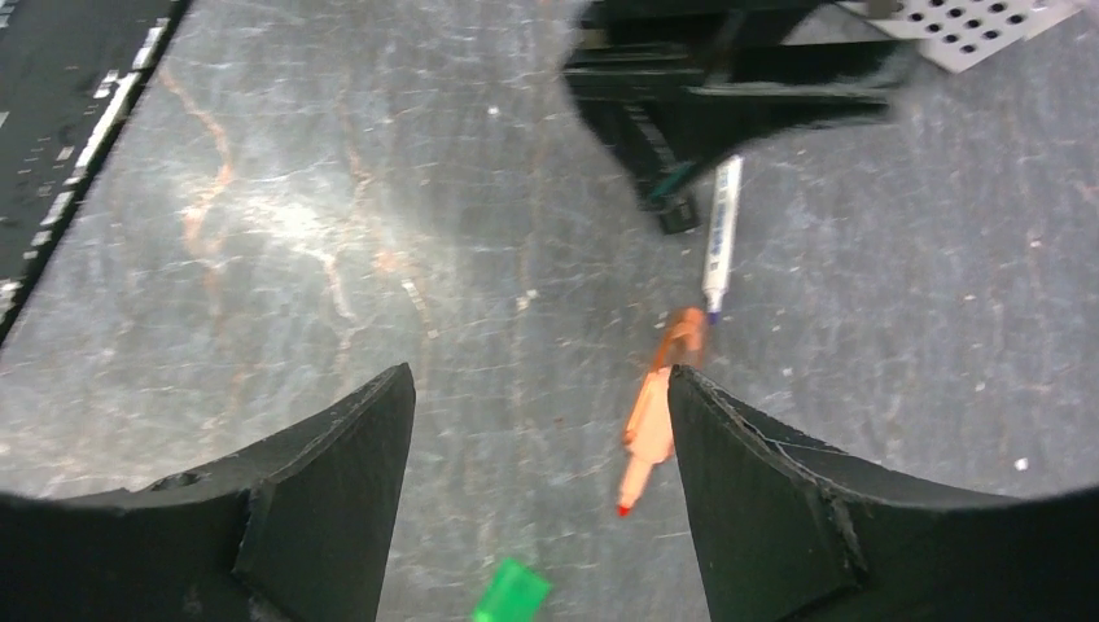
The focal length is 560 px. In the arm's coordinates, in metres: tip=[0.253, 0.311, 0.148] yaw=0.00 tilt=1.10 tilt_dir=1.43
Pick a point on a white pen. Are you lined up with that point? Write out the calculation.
White pen: at (726, 184)
Where the gripper would land if it went straight down: (469, 397)
Error right in the picture ≈ 0.151 m
Error up in the picture ≈ 0.128 m
Picture right, in the arm's axes = (cos(yaw), sin(yaw)) = (cos(0.00), sin(0.00)) = (1.000, 0.000)
Picture up, in the arm's axes = (-sin(yaw), cos(yaw)) = (0.000, 1.000)
Move = error right × picture right + error up × picture up = 0.151 × (1.000, 0.000) + 0.128 × (0.000, 1.000) = (0.151, 0.128) m
New position = tip + move = (0.253, 0.311) + (0.151, 0.128) = (0.404, 0.439) m
Length of the move = √(0.151² + 0.128²) = 0.198 m
Lined up (within 0.02 m)? 0.198 ≥ 0.02, so no
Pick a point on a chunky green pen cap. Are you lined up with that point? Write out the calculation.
Chunky green pen cap: at (516, 590)
Where the gripper would land if it went straight down: (469, 397)
Error right in the picture ≈ 0.022 m
Error up in the picture ≈ -0.088 m
Picture right, in the arm's axes = (cos(yaw), sin(yaw)) = (cos(0.00), sin(0.00)) = (1.000, 0.000)
Picture up, in the arm's axes = (-sin(yaw), cos(yaw)) = (0.000, 1.000)
Move = error right × picture right + error up × picture up = 0.022 × (1.000, 0.000) + (-0.088) × (0.000, 1.000) = (0.022, -0.088) m
New position = tip + move = (0.253, 0.311) + (0.022, -0.088) = (0.275, 0.223) m
Length of the move = √(0.022² + (-0.088)²) = 0.091 m
Lined up (within 0.02 m)? 0.091 ≥ 0.02, so no
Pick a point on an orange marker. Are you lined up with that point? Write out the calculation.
Orange marker: at (647, 437)
Where the gripper would land if it went straight down: (469, 397)
Error right in the picture ≈ 0.090 m
Error up in the picture ≈ -0.020 m
Picture right, in the arm's axes = (cos(yaw), sin(yaw)) = (cos(0.00), sin(0.00)) = (1.000, 0.000)
Picture up, in the arm's axes = (-sin(yaw), cos(yaw)) = (0.000, 1.000)
Move = error right × picture right + error up × picture up = 0.090 × (1.000, 0.000) + (-0.020) × (0.000, 1.000) = (0.090, -0.020) m
New position = tip + move = (0.253, 0.311) + (0.090, -0.020) = (0.343, 0.291) m
Length of the move = √(0.090² + (-0.020)²) = 0.092 m
Lined up (within 0.02 m)? 0.092 ≥ 0.02, so no
